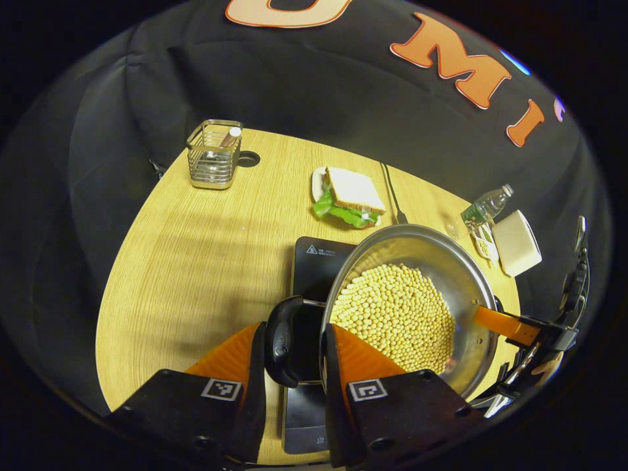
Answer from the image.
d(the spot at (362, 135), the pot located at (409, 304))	52.5 cm
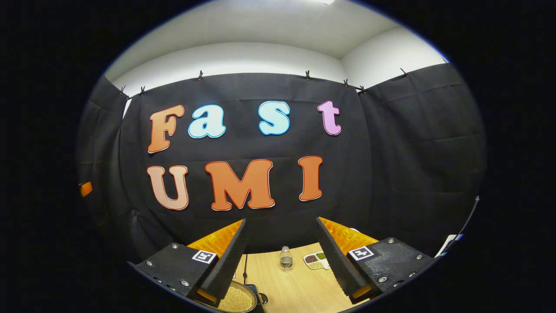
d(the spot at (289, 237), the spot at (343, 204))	46.1 cm
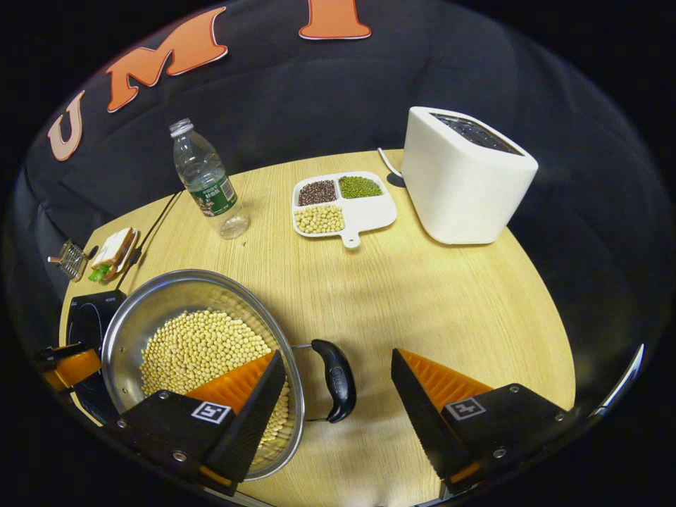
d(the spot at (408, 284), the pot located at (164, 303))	30.5 cm
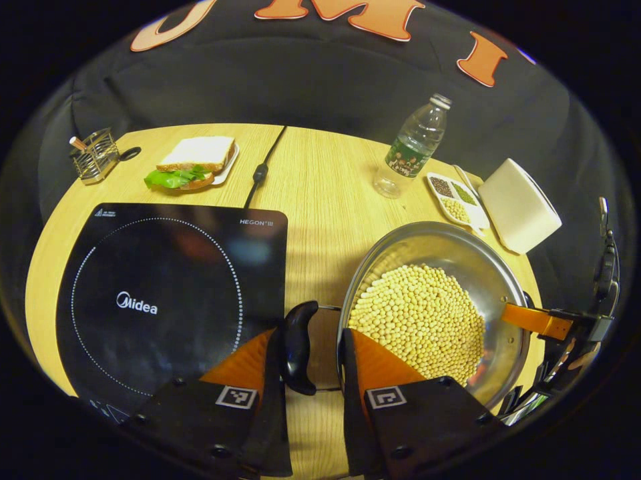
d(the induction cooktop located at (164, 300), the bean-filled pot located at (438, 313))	28.7 cm
